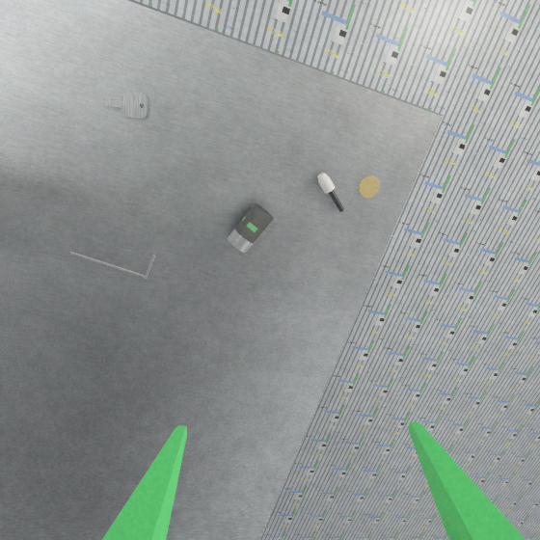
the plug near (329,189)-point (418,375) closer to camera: plug near (329,189)
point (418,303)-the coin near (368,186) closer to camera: coin near (368,186)
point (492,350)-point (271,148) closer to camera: point (271,148)
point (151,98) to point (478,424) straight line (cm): 212
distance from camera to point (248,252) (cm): 45
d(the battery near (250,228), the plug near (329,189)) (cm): 10
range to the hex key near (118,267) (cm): 43
